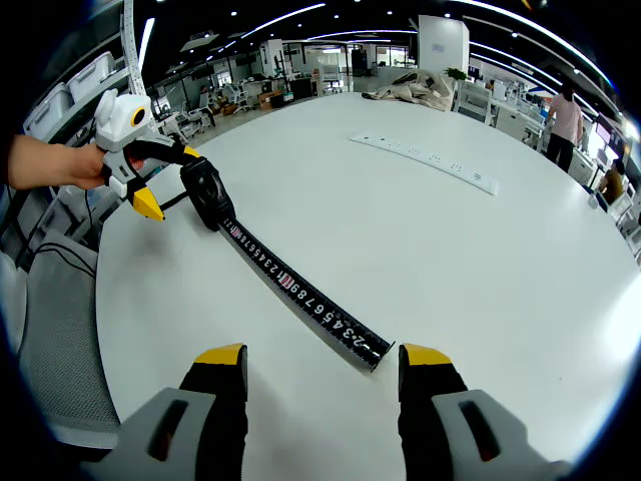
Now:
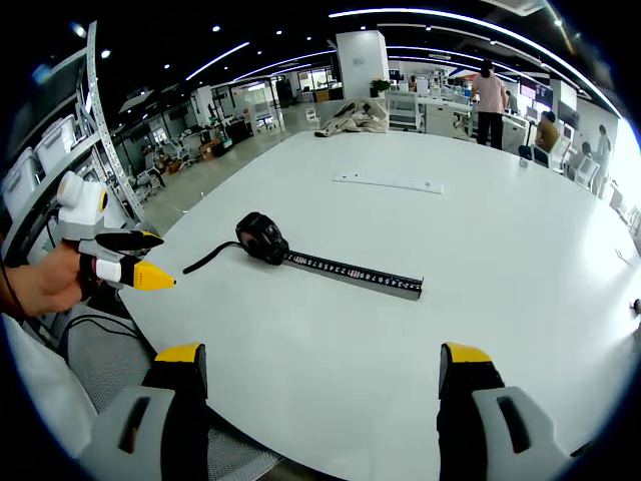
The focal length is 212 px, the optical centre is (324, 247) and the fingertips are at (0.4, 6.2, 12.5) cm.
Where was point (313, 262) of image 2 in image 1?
[247, 240]
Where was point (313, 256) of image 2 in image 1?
[252, 233]
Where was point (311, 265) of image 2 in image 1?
[243, 243]
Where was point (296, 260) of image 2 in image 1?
[232, 231]
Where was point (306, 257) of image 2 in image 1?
[244, 231]
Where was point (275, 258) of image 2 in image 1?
[211, 220]
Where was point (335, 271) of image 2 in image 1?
[263, 264]
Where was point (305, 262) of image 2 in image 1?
[240, 237]
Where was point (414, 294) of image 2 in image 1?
[363, 364]
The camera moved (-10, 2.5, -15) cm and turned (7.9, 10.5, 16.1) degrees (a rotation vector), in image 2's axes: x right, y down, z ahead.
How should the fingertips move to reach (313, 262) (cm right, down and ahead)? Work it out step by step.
Same point in image 1: (247, 240)
Lens distortion: small
Corrected for the turn = (247, 240) rotated by (-7.9, -10.5, -16.1) degrees = (204, 299)
Disparity in x = 204 - 313 = -109 px
Pixels from centre = 204 - 324 = -120 px
Depth = (focal length * move right - pixels from centre * move ahead) / disparity = (212 * (-10) - (-120) * (-15)) / (-109) = (-2120 - 1800) / (-109) = -3920 / (-109) = 36.0 cm
Right of the camera ≈ -1.7 cm
Down from the camera ≈ 2.4 cm
Offset = (right, down, depth) - fingertips = (-1.7, 2.4, 36.0) - (0.4, 6.2, 12.5) = (-2.1, -3.8, 23.5) cm
Is that point where the fingertips would close? no
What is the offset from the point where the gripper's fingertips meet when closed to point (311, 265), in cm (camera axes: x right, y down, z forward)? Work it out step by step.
Same point in image 1: (243, 243)
Lens distortion: small
Corrected for the turn = (243, 243) rotated by (-7.9, -10.5, -16.1) degrees = (200, 304)
Disparity in x = 200 - 311 = -111 px
Pixels from centre = 200 - 324 = -124 px
Depth = (focal length * move right - pixels from centre * move ahead) / disparity = (212 * (-10) - (-124) * (-15)) / (-111) = (-2120 - 1860) / (-111) = -3980 / (-111) = 35.9 cm
Right of the camera ≈ -2.1 cm
Down from the camera ≈ 2.9 cm
Offset = (right, down, depth) - fingertips = (-2.1, 2.9, 35.9) - (0.4, 6.2, 12.5) = (-2.5, -3.3, 23.4) cm
Is that point where the fingertips would close? no
